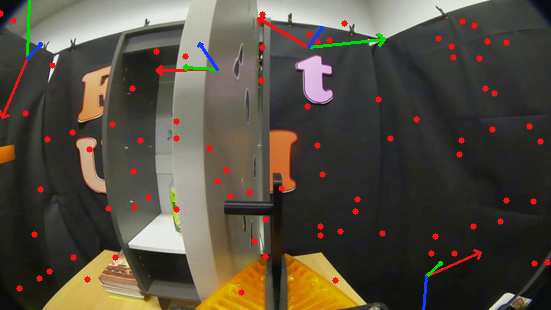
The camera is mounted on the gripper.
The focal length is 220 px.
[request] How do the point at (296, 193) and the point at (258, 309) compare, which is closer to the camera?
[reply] The point at (258, 309)
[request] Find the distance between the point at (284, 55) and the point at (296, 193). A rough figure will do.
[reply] About 20 inches
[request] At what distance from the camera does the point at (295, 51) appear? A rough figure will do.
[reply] About 25 inches
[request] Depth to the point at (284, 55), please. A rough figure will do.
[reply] About 25 inches
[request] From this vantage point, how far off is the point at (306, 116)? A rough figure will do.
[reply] About 26 inches
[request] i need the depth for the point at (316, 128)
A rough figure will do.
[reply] About 26 inches
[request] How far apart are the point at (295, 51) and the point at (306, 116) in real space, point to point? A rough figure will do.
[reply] About 10 inches
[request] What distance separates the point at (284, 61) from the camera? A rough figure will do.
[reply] About 25 inches
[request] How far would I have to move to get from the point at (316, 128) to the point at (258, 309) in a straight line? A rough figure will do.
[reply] About 25 inches
